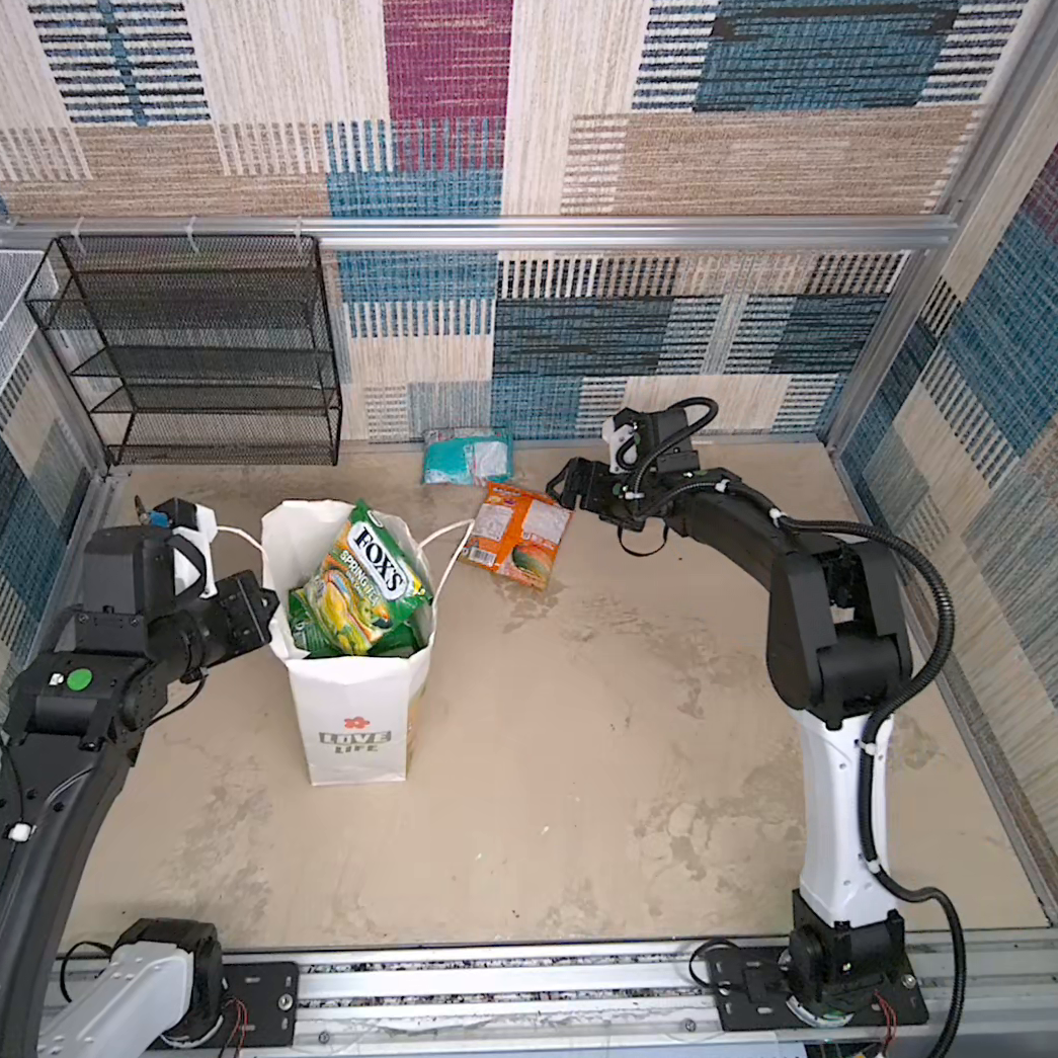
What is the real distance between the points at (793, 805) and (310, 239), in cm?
87.9
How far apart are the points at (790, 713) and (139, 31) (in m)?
0.91
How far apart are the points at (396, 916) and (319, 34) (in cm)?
92.4
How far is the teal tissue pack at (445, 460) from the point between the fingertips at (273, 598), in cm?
49.9
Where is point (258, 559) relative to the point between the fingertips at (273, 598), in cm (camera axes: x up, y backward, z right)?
3.8, -1.3, -1.8
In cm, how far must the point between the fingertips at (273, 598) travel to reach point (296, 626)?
11.1
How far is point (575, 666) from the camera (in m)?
0.99
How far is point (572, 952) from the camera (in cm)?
78.9
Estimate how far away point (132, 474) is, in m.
1.22
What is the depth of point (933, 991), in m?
0.75
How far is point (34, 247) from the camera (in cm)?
92.8
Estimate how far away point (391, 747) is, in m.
0.81
